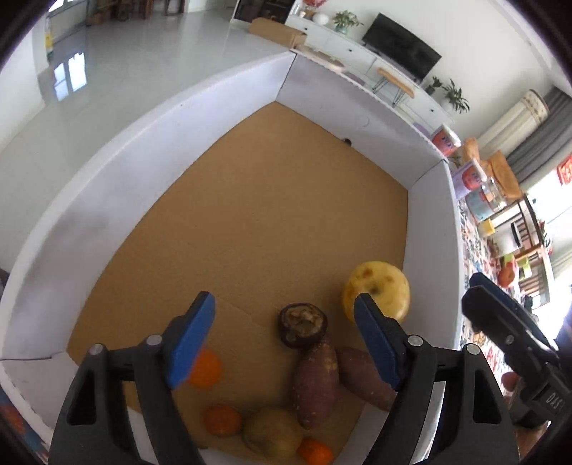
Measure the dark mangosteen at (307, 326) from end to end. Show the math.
Actual size ~ 4.3 cm
Edge pixels: (277, 326), (327, 326)
Size in the image = 327 - 277 = 50 px
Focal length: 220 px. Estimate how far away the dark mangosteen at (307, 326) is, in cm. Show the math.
Distance = focal length * actual size / size in the image = 220 * 4.3 / 50 = 18.9 cm
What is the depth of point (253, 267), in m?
0.201
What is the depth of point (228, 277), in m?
0.189
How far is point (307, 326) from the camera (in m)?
0.173
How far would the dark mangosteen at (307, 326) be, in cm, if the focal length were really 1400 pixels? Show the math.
Distance = focal length * actual size / size in the image = 1400 * 4.3 / 50 = 120.4 cm
